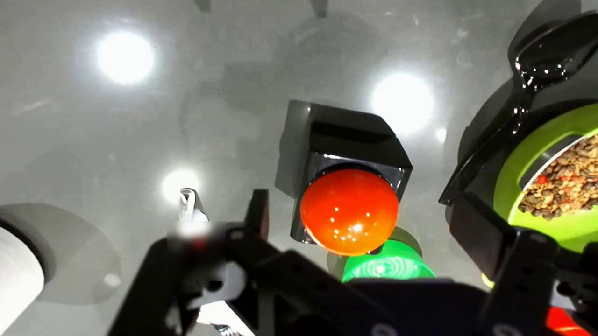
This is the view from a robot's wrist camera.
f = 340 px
<question>dist the black box near column 353, row 136 to the button near column 350, row 212? [mm] A rough figure will do. Write numbers in words.</question>
<answer>Ninety-six millimetres</answer>
<question>Give the depth of the button near column 350, row 212 relative to the camera. [mm] A rough figure will do. Write numbers in words.</question>
<answer>Two hundred eighty-eight millimetres</answer>
<question>Quick check: how far is the spot at pixel column 444, row 152 from the spot at pixel column 517, row 177? [mm] A rough figure will do. Write numbers in words.</question>
<answer>Eighty-five millimetres</answer>
<question>How far is the spot at pixel column 407, row 202 from me, looking through this camera? [mm] A rough figure will do. Write numbers in words.</question>
<answer>Four hundred twelve millimetres</answer>
<question>For this image, determine the depth of the black box near column 353, row 136. [mm] A rough figure will do. Write numbers in words.</question>
<answer>Three hundred fifty-two millimetres</answer>
<question>From the camera's point of view, which is nearer: the spot at pixel column 471, row 130 or the spot at pixel column 229, row 205?</question>
<answer>The spot at pixel column 471, row 130</answer>
<question>Tell me the distance from the viewpoint to the spot at pixel column 164, row 318. [mm] A rough figure will do. Write numbers in words.</question>
<answer>Seventy-nine millimetres</answer>
